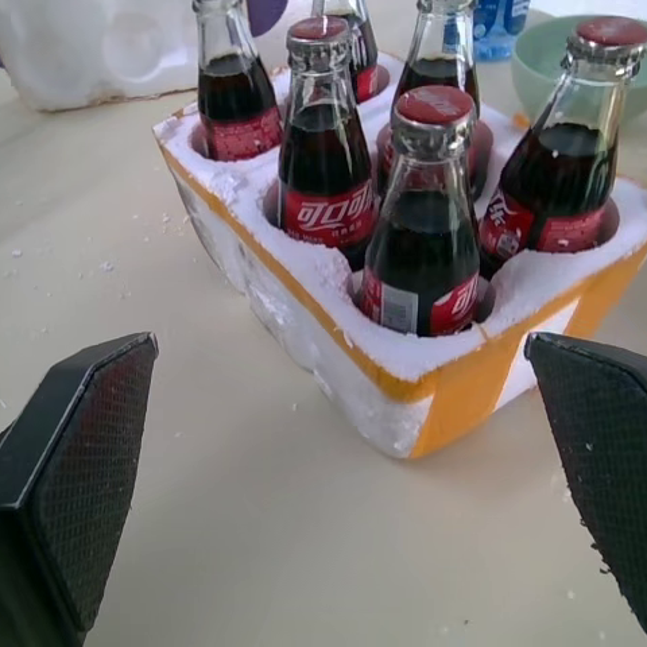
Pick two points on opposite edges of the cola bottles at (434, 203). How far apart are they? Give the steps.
Real size ≈ 9.7 cm
Endpoints: (412, 331), (455, 87)
Apparent size = √((455 − 412)² + (331 − 87)²) = 248 px
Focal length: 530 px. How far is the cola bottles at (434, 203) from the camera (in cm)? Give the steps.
Distance = focal length × real size ÷ apparent size = 530 × 9.7 ÷ 248 = 20.7 cm
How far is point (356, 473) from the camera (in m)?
0.285
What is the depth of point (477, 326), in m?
0.223
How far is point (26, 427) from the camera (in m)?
0.066
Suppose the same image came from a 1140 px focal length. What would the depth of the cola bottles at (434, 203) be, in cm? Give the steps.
Distance = focal length × real size ÷ apparent size = 1140 × 9.7 ÷ 248 = 44.6 cm
